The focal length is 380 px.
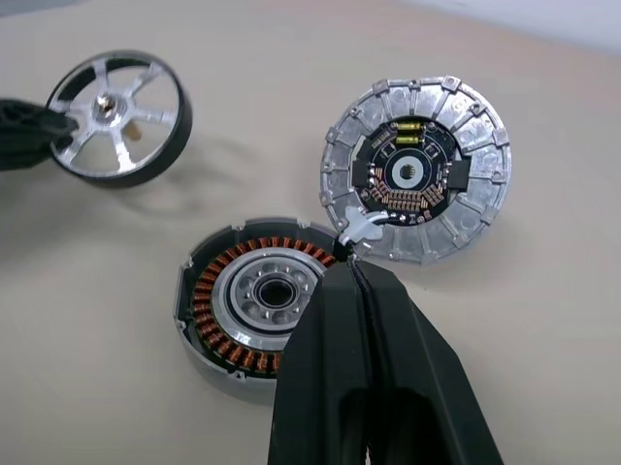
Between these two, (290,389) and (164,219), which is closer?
(290,389)

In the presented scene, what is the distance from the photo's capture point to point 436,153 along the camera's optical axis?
187mm

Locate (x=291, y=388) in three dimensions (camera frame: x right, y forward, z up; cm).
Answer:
(-0.2, 6.2, -2.5)

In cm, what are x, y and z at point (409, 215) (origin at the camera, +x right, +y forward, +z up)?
(5.2, 19.2, 0.8)

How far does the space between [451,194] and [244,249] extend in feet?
0.35

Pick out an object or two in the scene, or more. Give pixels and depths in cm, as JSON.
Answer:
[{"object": "flat pale grey lid", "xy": [416, 170], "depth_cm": 19.1}, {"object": "housing", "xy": [255, 301], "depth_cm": 17.7}]

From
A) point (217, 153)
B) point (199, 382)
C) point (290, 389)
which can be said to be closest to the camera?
point (290, 389)

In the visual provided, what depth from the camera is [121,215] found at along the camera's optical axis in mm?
233

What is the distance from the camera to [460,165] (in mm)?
180

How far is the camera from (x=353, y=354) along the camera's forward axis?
0.210 ft

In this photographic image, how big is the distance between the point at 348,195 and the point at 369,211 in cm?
1.4

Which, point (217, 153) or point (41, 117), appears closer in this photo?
point (41, 117)

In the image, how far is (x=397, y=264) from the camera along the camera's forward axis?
22.4cm

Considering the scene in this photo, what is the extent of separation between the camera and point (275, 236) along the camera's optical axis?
20.9cm

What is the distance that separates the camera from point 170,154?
0.695ft

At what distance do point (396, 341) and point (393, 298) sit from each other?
0.01 m

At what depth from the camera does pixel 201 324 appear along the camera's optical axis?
170 mm

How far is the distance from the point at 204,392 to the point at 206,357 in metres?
0.02
